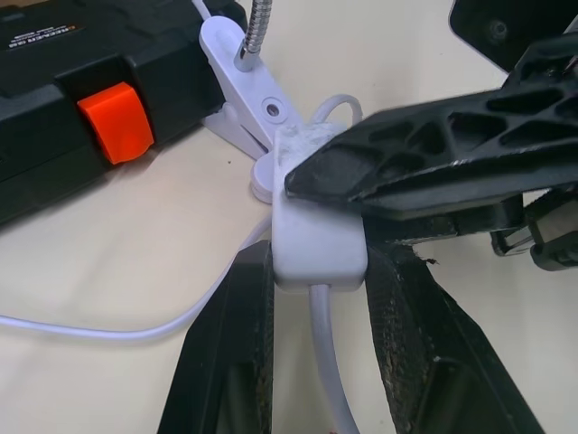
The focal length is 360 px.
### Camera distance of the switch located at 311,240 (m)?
Around 0.091 m.

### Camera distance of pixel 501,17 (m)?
Around 0.115 m.

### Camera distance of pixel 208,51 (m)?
Around 0.212 m.

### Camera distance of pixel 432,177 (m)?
Around 0.074 m.

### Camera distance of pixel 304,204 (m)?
Around 0.096 m.

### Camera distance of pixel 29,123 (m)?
Around 0.172 m.

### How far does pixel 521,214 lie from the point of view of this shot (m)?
Around 0.120 m.

